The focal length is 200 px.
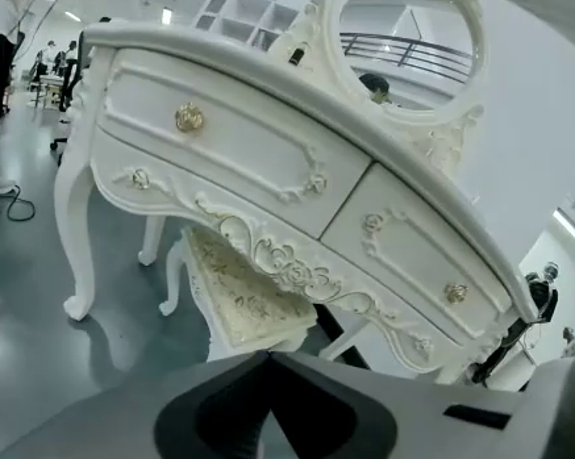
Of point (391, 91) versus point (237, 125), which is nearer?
point (237, 125)

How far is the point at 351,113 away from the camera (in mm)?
203

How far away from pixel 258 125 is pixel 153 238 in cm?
68.6

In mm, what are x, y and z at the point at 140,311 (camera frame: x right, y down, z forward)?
(-511, 272, 551)

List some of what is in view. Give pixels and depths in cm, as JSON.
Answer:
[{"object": "white carved dressing table", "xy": [251, 154], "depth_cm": 24.1}]

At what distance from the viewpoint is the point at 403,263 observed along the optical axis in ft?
0.862

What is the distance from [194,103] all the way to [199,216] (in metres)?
0.150

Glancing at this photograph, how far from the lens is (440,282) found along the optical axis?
25.7 centimetres

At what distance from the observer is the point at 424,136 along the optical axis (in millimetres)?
488

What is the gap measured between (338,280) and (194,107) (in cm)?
30.3

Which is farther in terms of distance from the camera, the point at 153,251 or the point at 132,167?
the point at 153,251

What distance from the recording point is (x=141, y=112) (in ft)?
0.738

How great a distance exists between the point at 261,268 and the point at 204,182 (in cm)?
14.1

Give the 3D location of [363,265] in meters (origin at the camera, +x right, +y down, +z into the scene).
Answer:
(0.109, 0.049, 0.272)

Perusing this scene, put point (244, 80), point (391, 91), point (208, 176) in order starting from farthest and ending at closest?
point (391, 91) → point (208, 176) → point (244, 80)

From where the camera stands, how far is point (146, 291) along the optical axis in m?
0.627

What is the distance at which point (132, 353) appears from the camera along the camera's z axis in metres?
0.428

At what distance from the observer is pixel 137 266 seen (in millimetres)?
693
